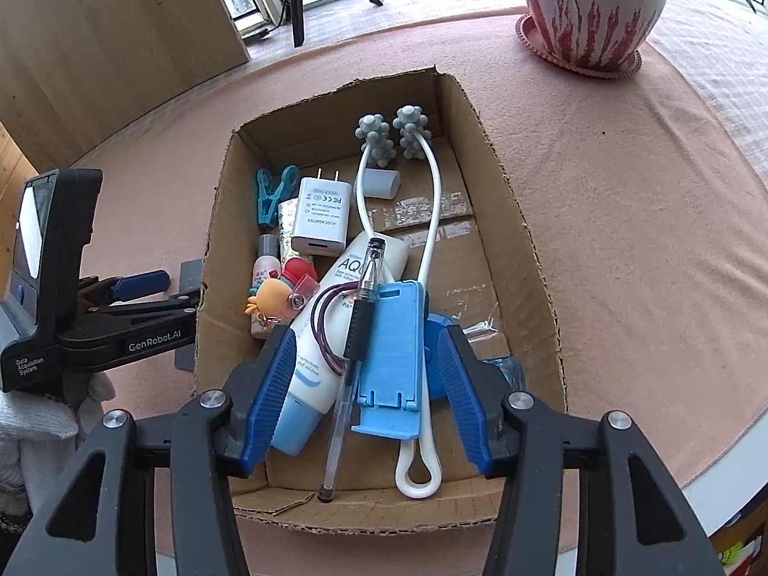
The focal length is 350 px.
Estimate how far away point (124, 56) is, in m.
0.380
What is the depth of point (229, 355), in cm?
18.4
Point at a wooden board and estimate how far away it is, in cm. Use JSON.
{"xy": [125, 4], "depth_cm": 31.8}
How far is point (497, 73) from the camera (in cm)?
29.5
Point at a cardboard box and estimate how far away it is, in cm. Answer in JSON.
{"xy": [487, 273], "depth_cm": 20.5}
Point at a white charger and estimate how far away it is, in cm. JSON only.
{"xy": [324, 202], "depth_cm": 22.3}
